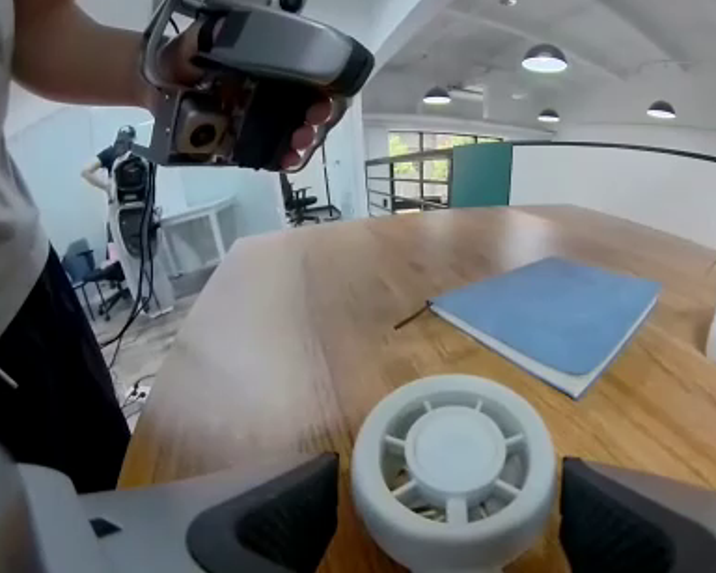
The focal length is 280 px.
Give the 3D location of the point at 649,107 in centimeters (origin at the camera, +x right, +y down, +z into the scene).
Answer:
(467.5, -349.2, 283.5)

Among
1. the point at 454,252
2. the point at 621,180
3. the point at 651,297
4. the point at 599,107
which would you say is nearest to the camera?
the point at 651,297

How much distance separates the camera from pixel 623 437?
3.52 inches

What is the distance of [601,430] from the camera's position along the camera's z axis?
0.099 meters

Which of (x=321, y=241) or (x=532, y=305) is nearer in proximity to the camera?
(x=532, y=305)

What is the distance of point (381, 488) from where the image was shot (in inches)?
3.08

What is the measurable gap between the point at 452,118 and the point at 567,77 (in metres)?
2.597

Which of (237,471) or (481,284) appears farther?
(481,284)

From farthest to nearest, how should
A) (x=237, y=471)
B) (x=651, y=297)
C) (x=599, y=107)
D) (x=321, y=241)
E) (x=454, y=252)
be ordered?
(x=599, y=107)
(x=321, y=241)
(x=454, y=252)
(x=651, y=297)
(x=237, y=471)

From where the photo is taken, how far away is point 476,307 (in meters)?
0.219

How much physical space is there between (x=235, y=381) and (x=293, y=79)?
7.29 inches

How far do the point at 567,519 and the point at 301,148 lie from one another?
225mm

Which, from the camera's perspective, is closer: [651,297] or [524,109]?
[651,297]

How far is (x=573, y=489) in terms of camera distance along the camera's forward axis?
60 mm

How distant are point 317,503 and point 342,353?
12.4cm

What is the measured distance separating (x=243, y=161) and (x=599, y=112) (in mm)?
6703

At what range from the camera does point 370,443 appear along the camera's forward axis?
0.094 metres

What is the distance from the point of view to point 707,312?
15.3cm

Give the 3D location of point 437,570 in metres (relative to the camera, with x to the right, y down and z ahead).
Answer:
(0.018, 0.090, 0.062)

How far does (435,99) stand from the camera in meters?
4.729

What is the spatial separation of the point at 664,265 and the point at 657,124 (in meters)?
6.041

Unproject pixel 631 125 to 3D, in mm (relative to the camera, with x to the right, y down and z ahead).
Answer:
(4757, -3346, 3372)

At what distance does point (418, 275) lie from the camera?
12.76 inches
